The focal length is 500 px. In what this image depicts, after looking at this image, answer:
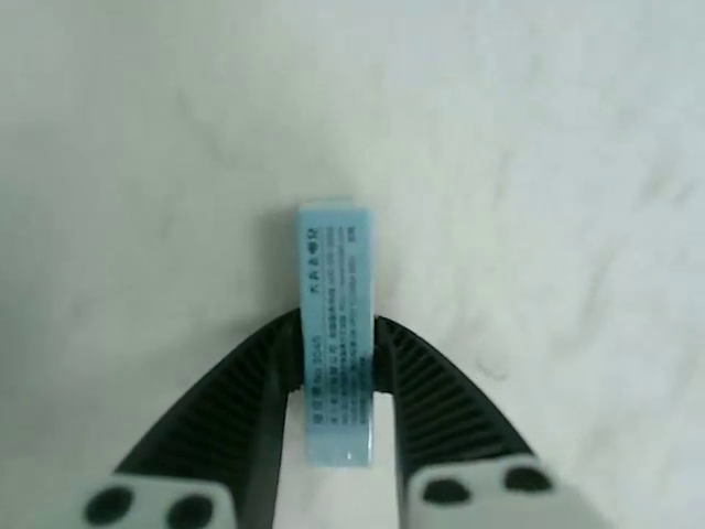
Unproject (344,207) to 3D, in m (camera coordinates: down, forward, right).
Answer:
(-0.014, 0.118, -0.005)

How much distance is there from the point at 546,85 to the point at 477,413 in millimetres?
88

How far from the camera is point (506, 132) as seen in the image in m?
0.132

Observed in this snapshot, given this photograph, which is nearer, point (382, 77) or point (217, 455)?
point (217, 455)

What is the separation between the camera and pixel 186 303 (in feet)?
0.445

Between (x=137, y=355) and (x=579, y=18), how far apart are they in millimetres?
148

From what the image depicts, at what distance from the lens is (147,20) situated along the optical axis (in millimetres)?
126

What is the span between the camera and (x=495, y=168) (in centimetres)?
13.3

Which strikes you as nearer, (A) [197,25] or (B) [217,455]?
(B) [217,455]

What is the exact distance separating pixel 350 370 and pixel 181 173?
68 millimetres

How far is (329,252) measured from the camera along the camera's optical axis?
119mm

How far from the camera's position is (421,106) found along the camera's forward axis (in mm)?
130

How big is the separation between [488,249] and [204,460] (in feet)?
0.290

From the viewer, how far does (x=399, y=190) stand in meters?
0.133

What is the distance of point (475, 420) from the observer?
0.302ft

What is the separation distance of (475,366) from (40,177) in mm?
128

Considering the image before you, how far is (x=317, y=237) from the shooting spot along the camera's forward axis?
0.389 ft

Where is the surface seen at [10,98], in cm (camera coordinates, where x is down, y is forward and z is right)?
(-4.3, 12.7, -9.1)

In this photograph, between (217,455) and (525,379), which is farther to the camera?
(525,379)

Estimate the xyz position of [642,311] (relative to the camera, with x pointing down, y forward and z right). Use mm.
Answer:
(13, 142, 79)

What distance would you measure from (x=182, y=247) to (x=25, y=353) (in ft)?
0.172
